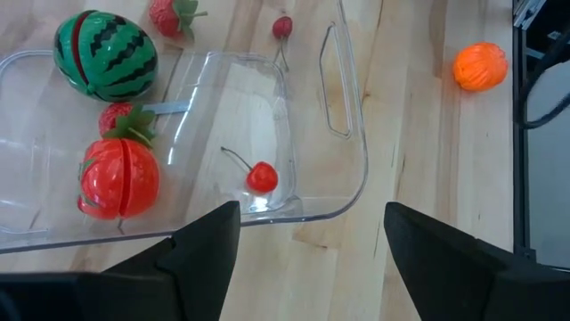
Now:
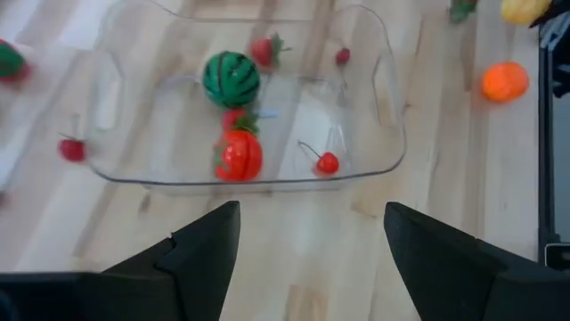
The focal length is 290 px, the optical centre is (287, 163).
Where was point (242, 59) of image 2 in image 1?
[119, 25]
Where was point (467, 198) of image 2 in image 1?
[437, 213]
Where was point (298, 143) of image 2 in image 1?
[221, 149]
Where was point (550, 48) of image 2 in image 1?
[525, 26]
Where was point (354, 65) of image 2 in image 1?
[297, 41]
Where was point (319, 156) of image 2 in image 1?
[250, 168]
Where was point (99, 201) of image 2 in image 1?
out of view
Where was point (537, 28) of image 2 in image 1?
[510, 4]
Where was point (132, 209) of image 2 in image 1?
out of view
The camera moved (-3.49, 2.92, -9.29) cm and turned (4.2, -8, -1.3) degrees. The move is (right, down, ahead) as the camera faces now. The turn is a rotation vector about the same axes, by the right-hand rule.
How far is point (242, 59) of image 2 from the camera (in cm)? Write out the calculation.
Match in image 1: (119, 25)
Lens distortion: small
With the camera's turn undone = (119, 25) rotated by (-4.2, 8, 1.3) degrees = (176, 55)
Shift in x = 176 - 242 = -66 px
Pixels from centre = 176 - 287 = -111 px
Depth = (focal length * move right - pixels from centre * move ahead) / shift = (290 * (-3.49) - (-111) * (-9.29)) / (-66) = (-1012.1 - 1031.19) / (-66) = -2043.29 / (-66) = 31.0 cm
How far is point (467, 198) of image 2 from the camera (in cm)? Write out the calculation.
Match in image 1: (437, 213)
Lens distortion: small
With the camera's turn undone = (437, 213) rotated by (-4.2, 8, 1.3) degrees = (494, 245)
Shift in y = 245 - 198 = 47 px
Pixels from centre = 245 - 163 = 82 px
Depth = (focal length * move down - pixels from centre * move ahead) / shift = (290 * 2.92 - 82 * (-9.29)) / 47 = (846.8 - (-761.78)) / 47 = 1608.58 / 47 = 34.2 cm
